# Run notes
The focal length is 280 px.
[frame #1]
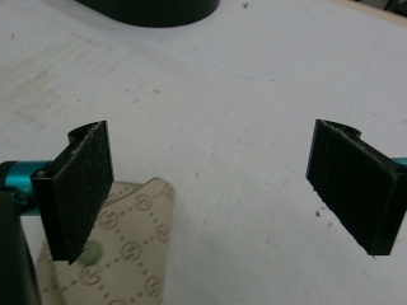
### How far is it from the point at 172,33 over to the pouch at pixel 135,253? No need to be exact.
222 mm

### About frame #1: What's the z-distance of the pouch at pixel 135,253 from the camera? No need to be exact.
123 mm

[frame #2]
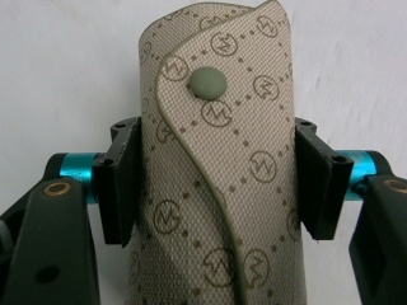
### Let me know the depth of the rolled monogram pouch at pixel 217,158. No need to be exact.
75 mm

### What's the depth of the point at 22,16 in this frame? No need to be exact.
134 mm

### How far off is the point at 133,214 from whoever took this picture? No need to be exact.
83 mm

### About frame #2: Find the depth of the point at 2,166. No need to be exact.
109 mm

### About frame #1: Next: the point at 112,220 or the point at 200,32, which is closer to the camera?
the point at 112,220

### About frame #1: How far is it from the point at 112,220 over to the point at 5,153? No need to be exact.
103 mm

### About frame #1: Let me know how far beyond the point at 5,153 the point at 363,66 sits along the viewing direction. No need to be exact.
96 mm

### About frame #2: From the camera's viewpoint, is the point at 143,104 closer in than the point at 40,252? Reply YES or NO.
NO

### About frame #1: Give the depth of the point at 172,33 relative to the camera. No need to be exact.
273 mm

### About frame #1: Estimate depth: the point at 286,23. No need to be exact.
305 mm

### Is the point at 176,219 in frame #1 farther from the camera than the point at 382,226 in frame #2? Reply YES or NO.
YES

